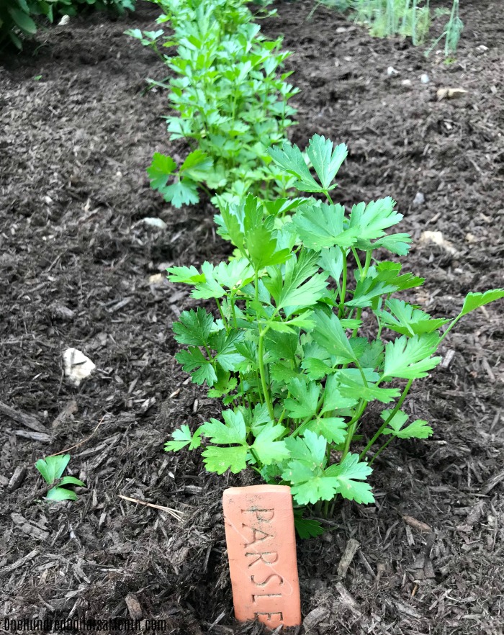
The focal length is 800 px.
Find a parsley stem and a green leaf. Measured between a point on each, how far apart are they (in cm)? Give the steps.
Parsley stem: at (263, 374), depth ≈ 61.0 cm
Green leaf: at (407, 318), depth ≈ 60.5 cm
Difference in the image plane ≈ 11.7 cm
Depth difference = 61.0 - 60.5 = 0.5 cm
Straight-line distance = sqrt(difference in the image plane^2 + depth difference^2) = sqrt(11.7^2 + 0.5^2) = 11.7 cm
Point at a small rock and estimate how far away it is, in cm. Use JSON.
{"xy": [437, 240], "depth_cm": 103.8}
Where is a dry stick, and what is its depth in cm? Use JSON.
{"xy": [155, 507], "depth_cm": 69.6}
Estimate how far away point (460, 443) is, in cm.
75.0
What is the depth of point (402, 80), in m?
1.41
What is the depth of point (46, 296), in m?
0.91
